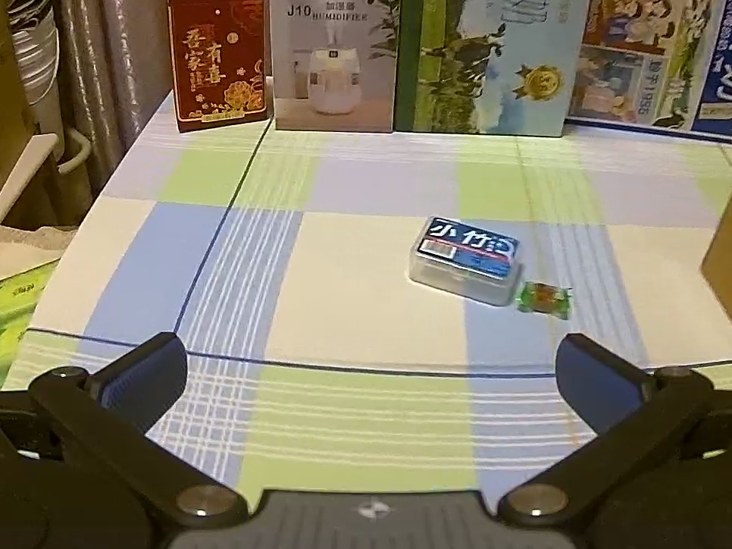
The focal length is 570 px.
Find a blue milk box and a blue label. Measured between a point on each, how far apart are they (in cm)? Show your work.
Blue milk box: at (680, 36), depth: about 58.4 cm
Blue label: at (456, 244), depth: about 44.5 cm
Gap across the image: about 37.8 cm
Depth gap = 58.4 - 44.5 = 13.9 cm
Distance = sqrt(gap across the image^2 + depth gap^2) = sqrt(37.8^2 + 13.9^2) = 40.3 cm
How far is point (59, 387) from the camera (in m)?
0.09
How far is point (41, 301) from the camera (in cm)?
40.7
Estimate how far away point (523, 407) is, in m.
0.36
